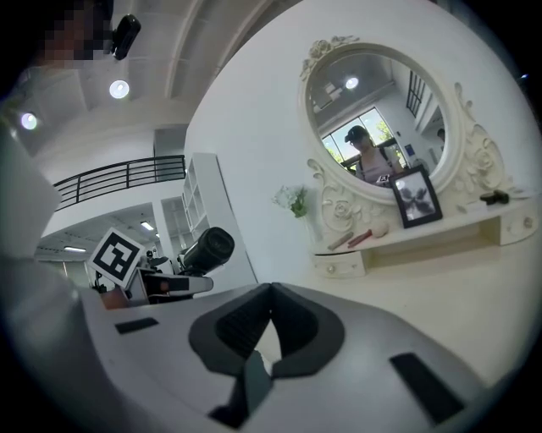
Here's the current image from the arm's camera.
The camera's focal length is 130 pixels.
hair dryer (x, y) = (207, 247)
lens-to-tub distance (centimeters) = No tub visible.
